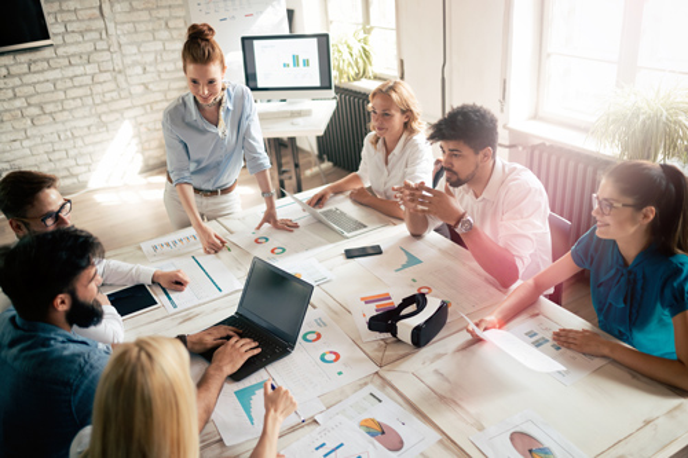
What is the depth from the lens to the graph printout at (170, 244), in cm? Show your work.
Edge pixels: (142, 252), (198, 237)
Actual size across the view: about 25.4 cm
Apparent size = sqrt((198 - 142)^2 + (252 - 237)^2) = 58 px
Focal length: about 570 px
Depth = focal length * actual size / apparent size = 570 * 25.4 / 58 = 249.6 cm
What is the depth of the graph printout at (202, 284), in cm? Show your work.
Edge pixels: (155, 293), (228, 268)
Actual size across the view: about 29.8 cm
Apparent size = sqrt((228 - 155)^2 + (293 - 268)^2) = 77 px
Depth = focal length * actual size / apparent size = 570 * 29.8 / 77 = 220.6 cm
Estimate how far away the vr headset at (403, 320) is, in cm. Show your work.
Edge pixels: (367, 321), (447, 321)
Actual size across the view: about 24.7 cm
Apparent size = 447 - 367 = 80 px
Depth = focal length * actual size / apparent size = 570 * 24.7 / 80 = 176.0 cm
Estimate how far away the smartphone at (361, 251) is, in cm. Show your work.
Edge pixels: (344, 254), (382, 249)
Actual size across the view: about 15.7 cm
Apparent size = sqrt((382 - 344)^2 + (254 - 249)^2) = 38 px
Depth = focal length * actual size / apparent size = 570 * 15.7 / 38 = 235.5 cm
